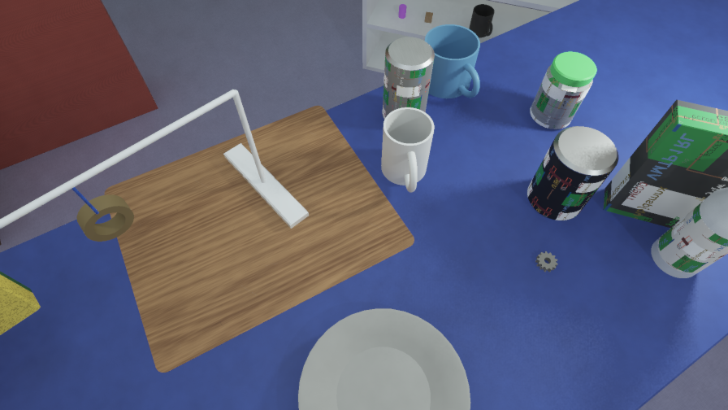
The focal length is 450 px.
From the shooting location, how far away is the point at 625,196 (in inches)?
22.45

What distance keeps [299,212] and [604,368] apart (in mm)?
402

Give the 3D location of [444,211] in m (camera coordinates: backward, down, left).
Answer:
(-0.605, 0.008, -0.110)

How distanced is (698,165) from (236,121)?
5.383 ft

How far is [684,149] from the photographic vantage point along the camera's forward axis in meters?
0.483

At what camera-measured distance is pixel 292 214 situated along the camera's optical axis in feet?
1.927

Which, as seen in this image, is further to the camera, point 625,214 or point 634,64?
point 634,64

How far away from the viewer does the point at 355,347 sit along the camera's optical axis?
1.642ft

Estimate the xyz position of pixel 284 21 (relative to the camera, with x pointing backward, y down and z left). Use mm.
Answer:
(-2188, -898, 388)

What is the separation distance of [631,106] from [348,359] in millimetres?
589

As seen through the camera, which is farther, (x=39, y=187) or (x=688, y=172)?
(x=39, y=187)

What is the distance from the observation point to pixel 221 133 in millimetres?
1805

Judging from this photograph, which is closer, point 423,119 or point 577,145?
point 577,145

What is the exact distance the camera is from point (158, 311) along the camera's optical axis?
52.9 centimetres

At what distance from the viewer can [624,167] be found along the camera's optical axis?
0.574 m

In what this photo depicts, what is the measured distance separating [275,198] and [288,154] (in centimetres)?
8.6

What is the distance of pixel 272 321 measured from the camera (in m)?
0.524
